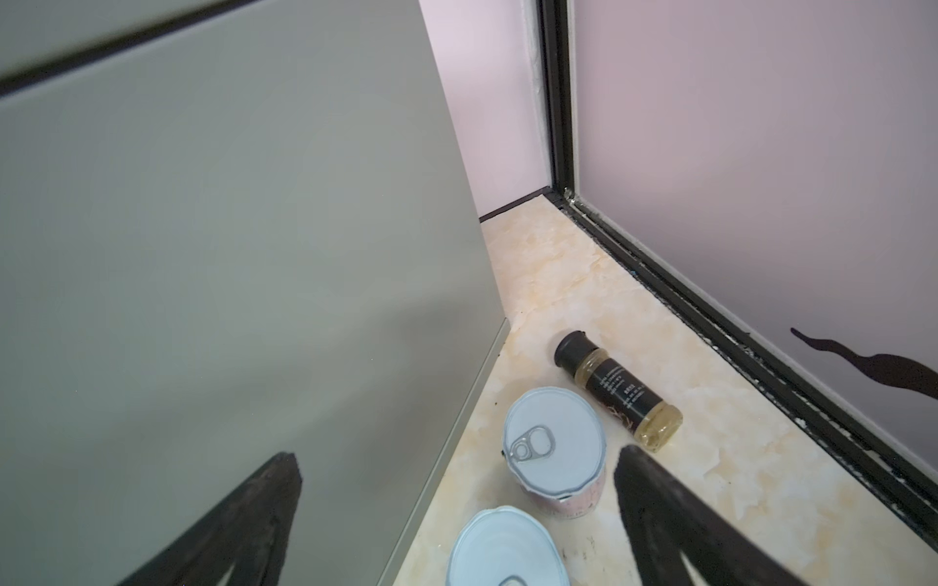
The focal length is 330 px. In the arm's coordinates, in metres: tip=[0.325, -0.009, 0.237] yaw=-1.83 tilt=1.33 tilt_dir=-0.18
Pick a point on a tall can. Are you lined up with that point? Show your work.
Tall can: pixel (552, 434)
Going straight down, the gripper lands at: (539, 572)
Offset right in the picture: about 0.025 m
Offset up in the picture: about 0.074 m
Picture right, in the arm's axes = (cos(yaw), sin(yaw)) = (cos(-1.83), sin(-1.83)) = (-0.256, -0.967)
Picture up, in the arm's axes = (-sin(yaw), cos(yaw)) = (0.967, -0.256)
Move = offset right * picture right + offset up * picture up = 0.025 * (-0.256, -0.967) + 0.074 * (0.967, -0.256) = (0.065, -0.043) m
New position = tip + move = (0.325, -0.009) + (0.065, -0.043) = (0.390, -0.052) m
Distance to move = sqrt(0.065^2 + (-0.043)^2) = 0.078 m
Lined up (within 0.02 m)? 0.078 >= 0.02, so no
